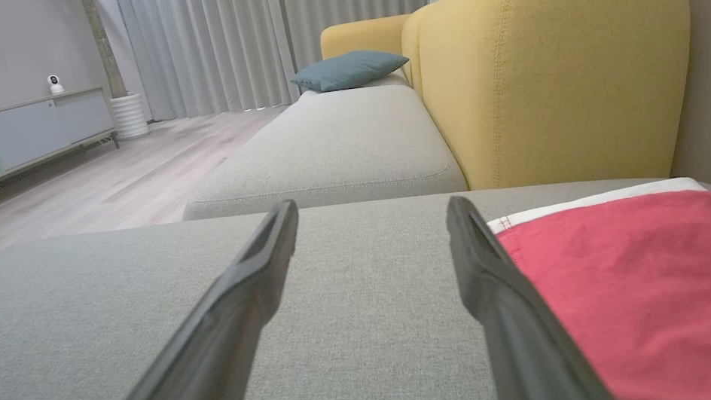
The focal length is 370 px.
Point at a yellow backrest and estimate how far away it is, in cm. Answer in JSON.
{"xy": [552, 66], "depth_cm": 53.5}
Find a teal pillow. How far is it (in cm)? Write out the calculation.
Position in the image: (348, 70)
Edge pixels: (299, 86), (400, 55)
Span in pixels = sqrt((400 - 299)**2 + (86 - 55)**2) = 106 px
Physical span ~ 53.4 cm
Distance from the camera = focal length * physical span / span in pixels = 370 * 53.4 / 106 = 186.4 cm
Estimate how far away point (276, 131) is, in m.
1.046
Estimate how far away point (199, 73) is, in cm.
385.8
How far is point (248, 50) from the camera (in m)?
3.767
